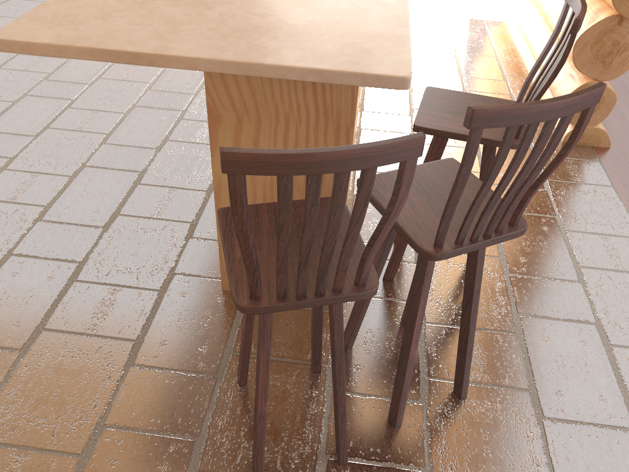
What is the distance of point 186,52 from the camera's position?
4.96 feet

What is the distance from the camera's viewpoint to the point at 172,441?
196cm

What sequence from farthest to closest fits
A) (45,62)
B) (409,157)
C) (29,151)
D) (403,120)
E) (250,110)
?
(45,62) > (403,120) > (29,151) > (250,110) > (409,157)

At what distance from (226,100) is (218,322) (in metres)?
0.99

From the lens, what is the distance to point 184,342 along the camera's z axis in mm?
2311

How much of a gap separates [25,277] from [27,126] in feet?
4.99

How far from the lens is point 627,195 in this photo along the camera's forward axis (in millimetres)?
3344

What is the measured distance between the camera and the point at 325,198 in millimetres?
1700

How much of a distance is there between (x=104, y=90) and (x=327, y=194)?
107 inches

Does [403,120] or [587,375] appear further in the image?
[403,120]

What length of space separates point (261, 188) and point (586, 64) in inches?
98.5

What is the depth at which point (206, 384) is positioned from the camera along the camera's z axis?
7.07 ft

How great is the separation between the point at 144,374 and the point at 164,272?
0.59 m

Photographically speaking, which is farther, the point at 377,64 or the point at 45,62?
the point at 45,62

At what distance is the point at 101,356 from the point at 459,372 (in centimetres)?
144

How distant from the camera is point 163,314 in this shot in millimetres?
2422

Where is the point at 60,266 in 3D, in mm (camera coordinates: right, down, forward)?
(-1225, 147, 2627)

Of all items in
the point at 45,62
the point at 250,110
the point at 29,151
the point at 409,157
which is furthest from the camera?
the point at 45,62

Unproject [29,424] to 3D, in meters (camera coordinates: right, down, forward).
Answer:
(-1.04, 0.69, 1.99)

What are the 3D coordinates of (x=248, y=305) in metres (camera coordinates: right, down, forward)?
(-0.16, 0.17, 1.33)

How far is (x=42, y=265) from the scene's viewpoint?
2627mm

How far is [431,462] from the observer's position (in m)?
1.95

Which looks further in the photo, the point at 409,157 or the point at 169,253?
the point at 169,253
